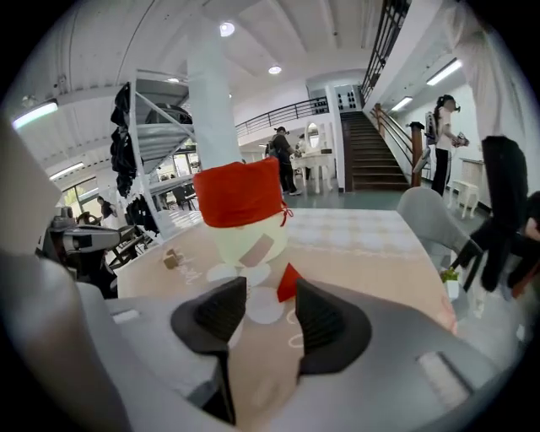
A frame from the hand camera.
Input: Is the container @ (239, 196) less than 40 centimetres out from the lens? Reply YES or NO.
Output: YES.
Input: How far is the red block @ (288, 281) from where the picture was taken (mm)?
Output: That's 179 millimetres.
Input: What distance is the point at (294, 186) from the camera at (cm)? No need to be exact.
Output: Roughly 264 centimetres.
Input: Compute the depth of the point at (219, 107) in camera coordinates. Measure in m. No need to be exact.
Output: Somewhere near 0.73 metres.
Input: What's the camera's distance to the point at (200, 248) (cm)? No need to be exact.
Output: 34 centimetres from the camera.
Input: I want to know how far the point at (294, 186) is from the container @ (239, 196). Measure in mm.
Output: 2574 millimetres
